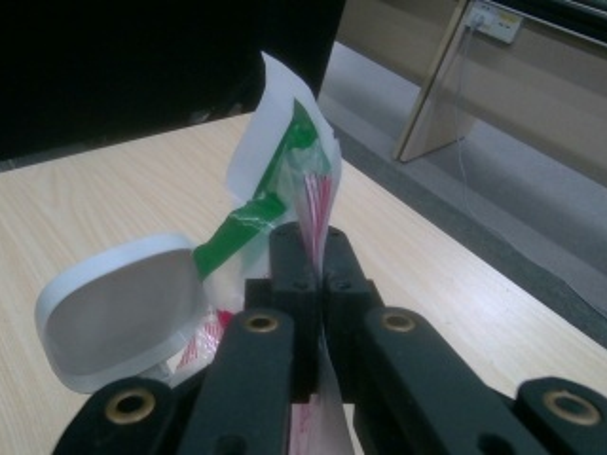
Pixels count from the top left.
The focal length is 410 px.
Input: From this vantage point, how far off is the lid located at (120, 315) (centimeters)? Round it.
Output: Around 17 centimeters
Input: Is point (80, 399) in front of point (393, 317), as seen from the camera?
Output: No
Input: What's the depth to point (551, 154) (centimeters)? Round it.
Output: Around 146 centimeters
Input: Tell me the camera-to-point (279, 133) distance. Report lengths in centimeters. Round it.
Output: Around 13 centimeters
